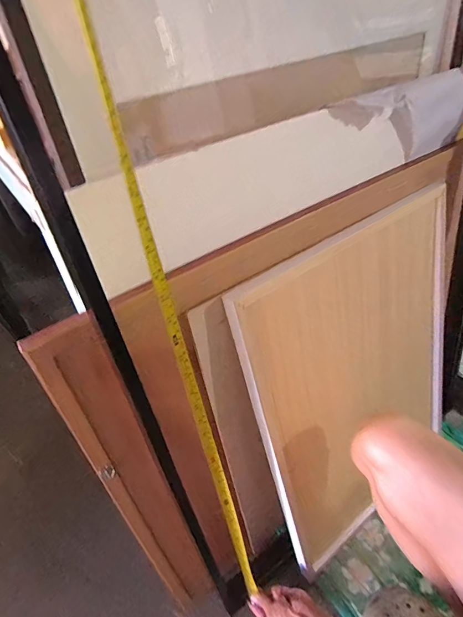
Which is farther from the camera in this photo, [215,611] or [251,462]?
[215,611]

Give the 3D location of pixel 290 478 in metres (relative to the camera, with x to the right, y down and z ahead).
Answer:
(0.094, 0.271, 0.600)

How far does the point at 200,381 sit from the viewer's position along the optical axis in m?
0.498

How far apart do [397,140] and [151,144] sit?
0.399 metres

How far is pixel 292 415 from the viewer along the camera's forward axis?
57.6 centimetres

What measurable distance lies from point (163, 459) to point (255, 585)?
399mm

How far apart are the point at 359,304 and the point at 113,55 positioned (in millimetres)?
461

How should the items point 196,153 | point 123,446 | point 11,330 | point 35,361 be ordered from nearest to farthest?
point 35,361 → point 196,153 → point 123,446 → point 11,330

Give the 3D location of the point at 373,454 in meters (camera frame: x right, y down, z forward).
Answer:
(0.196, 0.202, 0.520)

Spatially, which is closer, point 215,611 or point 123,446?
point 123,446

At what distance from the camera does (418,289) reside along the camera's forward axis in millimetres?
686

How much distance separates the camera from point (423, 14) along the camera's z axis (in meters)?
0.531

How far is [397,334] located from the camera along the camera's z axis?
2.262 feet

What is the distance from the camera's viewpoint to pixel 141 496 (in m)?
0.531

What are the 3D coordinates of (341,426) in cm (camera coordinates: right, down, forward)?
(19.4, 20.8, 66.4)

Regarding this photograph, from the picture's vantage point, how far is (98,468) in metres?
0.460

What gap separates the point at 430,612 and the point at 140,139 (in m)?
0.882

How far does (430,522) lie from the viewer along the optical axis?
0.480 meters

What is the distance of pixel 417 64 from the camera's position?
56.3cm

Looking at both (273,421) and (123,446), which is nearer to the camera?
(123,446)

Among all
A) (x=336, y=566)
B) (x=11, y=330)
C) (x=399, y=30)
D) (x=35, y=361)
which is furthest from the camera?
(x=11, y=330)

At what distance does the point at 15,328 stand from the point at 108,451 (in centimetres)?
76.1

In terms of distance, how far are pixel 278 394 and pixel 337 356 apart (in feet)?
0.441
